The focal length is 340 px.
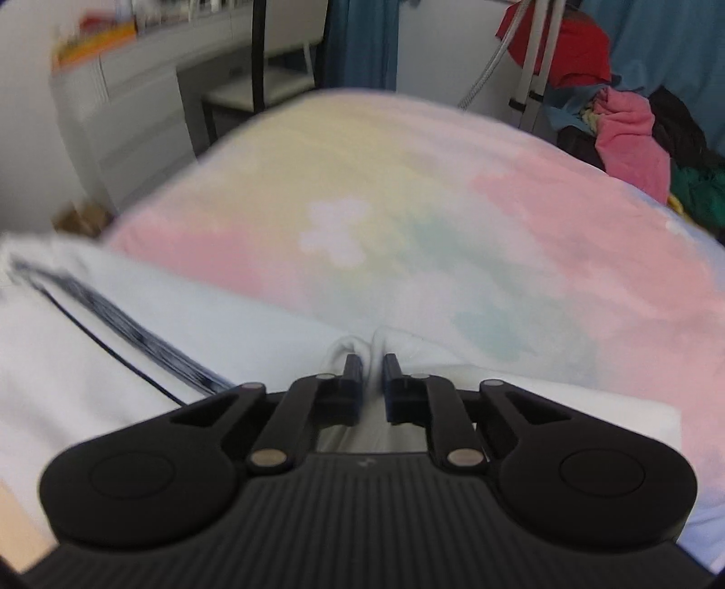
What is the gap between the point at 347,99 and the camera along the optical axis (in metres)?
0.45

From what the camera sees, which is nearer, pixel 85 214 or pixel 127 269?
pixel 127 269

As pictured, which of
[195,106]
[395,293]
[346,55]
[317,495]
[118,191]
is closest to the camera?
[317,495]

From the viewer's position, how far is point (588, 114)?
93.3 centimetres

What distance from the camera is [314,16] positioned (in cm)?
93.1

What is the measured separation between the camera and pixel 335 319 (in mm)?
248

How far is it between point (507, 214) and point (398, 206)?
116 mm

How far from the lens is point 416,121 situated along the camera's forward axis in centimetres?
40.9

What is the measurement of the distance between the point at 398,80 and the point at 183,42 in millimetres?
1110

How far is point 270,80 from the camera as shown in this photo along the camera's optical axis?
4.021ft

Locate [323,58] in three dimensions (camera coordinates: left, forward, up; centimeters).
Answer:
(18.6, 115.7, 91.5)

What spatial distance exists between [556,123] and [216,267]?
1.25 m

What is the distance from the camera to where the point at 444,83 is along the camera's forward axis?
1.43m

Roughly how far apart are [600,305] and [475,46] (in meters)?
1.47

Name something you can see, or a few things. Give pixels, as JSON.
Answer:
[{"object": "metal stand", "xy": [535, 59]}, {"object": "white garment", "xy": [90, 371]}]

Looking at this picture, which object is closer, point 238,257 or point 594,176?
point 238,257

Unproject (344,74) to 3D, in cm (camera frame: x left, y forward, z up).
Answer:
(13.0, 151.7, 107.6)

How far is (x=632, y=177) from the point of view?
0.77 m
